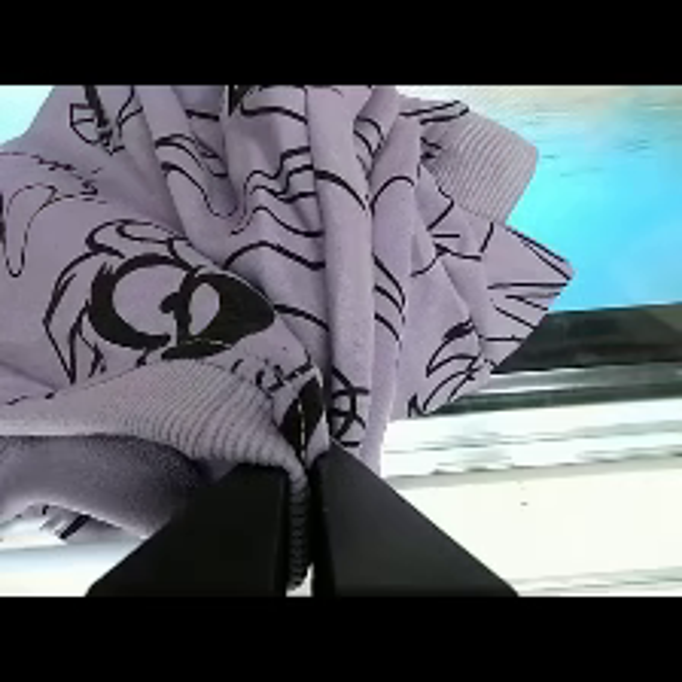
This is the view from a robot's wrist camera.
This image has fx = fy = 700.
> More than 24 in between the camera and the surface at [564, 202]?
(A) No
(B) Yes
(A)
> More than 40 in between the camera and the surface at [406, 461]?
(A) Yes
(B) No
(B)
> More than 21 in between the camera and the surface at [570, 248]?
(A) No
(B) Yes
(A)
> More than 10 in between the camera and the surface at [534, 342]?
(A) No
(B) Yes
(B)
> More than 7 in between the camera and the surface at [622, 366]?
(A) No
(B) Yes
(B)
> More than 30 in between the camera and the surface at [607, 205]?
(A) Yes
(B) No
(B)
